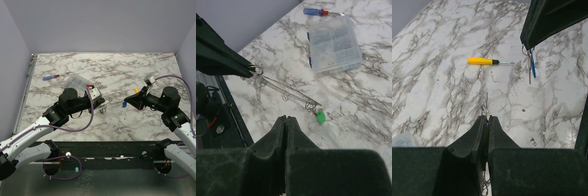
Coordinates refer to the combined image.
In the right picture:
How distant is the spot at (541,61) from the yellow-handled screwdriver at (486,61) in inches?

6.6 inches

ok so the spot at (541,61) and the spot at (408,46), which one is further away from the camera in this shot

The spot at (408,46)

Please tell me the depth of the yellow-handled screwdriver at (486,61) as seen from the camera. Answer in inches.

19.5 inches

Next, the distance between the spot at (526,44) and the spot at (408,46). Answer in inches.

21.8 inches

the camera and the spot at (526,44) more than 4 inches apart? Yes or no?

Yes

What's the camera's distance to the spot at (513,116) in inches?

16.2 inches

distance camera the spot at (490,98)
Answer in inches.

17.5 inches

